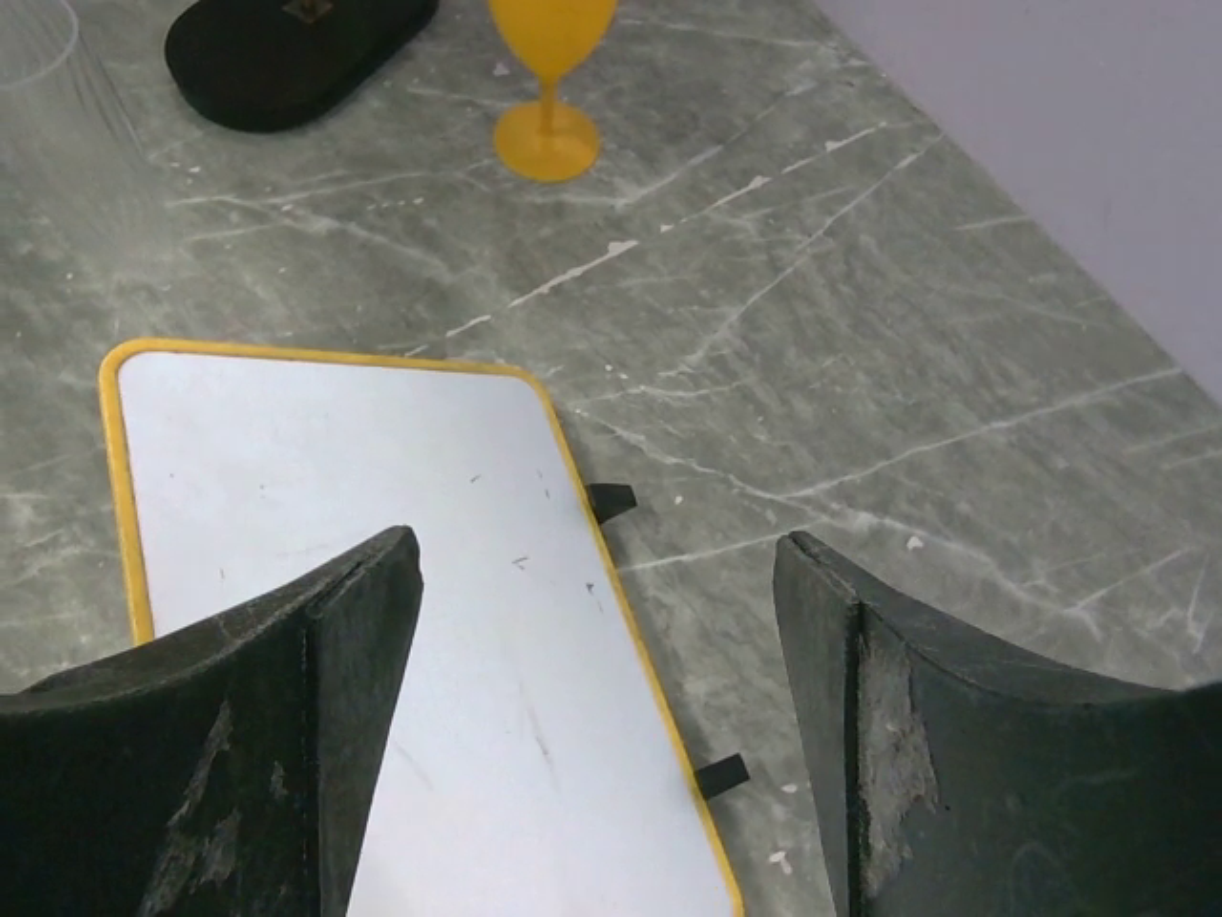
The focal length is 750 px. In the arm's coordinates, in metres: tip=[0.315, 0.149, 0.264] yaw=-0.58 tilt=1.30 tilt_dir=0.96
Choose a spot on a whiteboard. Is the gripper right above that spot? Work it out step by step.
Whiteboard: pixel (537, 793)
Going straight down, the gripper lands at: (565, 675)
Error right in the image ≈ -0.010 m
Error up in the image ≈ -0.048 m
Image right, in the arm's axes = (cos(yaw), sin(yaw)) = (cos(-0.58), sin(-0.58)) = (0.836, -0.548)
Image up, in the arm's axes = (-sin(yaw), cos(yaw)) = (0.548, 0.836)
Move = error right × image right + error up × image up = -0.010 × (0.836, -0.548) + (-0.048) × (0.548, 0.836) = (-0.035, -0.035) m
Target = tip + move = (0.315, 0.149) + (-0.035, -0.035) = (0.280, 0.114) m
Distance to move = √((-0.035)² + (-0.035)²) = 0.049 m
Lined up (within 0.02 m)? 0.049 ≥ 0.02, so no
